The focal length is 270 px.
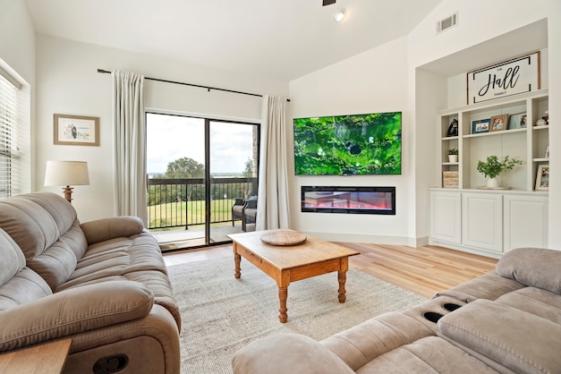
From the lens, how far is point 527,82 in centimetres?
333

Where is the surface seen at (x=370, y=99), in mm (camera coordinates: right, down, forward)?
(1432, -1383, 4218)

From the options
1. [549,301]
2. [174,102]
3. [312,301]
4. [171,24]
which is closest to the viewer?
[549,301]

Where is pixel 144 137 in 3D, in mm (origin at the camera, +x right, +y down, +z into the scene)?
(-1784, -650, 3491)

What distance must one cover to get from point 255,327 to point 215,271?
1.24 meters

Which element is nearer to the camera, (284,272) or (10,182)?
(284,272)

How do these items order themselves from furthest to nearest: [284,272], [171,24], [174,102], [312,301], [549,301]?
[174,102]
[171,24]
[312,301]
[284,272]
[549,301]

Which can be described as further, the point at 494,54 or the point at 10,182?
the point at 494,54

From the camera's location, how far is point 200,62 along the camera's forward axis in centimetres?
388

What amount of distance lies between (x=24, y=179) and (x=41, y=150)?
1.26 ft

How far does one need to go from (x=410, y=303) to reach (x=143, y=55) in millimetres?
4221

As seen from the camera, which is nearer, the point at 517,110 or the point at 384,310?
the point at 384,310

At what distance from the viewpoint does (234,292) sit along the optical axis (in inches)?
98.2

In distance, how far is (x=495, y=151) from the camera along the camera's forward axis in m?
3.76

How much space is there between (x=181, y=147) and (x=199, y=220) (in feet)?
3.81

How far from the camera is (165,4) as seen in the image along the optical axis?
285 cm

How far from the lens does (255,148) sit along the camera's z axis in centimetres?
457

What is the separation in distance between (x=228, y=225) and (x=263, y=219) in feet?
1.95

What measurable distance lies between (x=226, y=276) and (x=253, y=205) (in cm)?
177

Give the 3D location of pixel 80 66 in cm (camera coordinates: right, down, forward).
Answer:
(-242, -145, 321)

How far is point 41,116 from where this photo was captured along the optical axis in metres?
3.03

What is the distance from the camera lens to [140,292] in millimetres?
1046

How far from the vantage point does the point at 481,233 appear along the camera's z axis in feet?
11.5
